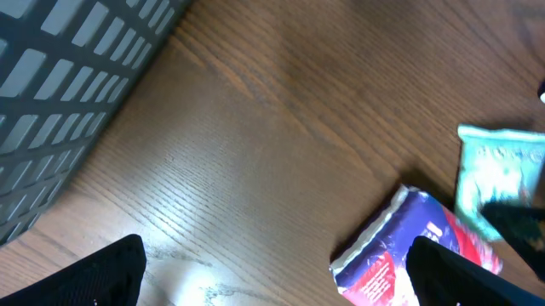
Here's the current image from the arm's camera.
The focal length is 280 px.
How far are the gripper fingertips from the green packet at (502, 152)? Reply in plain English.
It's 34.6 centimeters.
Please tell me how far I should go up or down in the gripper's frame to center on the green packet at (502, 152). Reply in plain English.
It's 6.5 centimeters down in the gripper's frame.
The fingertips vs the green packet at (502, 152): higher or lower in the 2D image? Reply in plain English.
In the 2D image, the fingertips appear lower than the green packet at (502, 152).
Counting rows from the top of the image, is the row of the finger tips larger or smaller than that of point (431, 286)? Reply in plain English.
The row number is smaller for the finger tips.
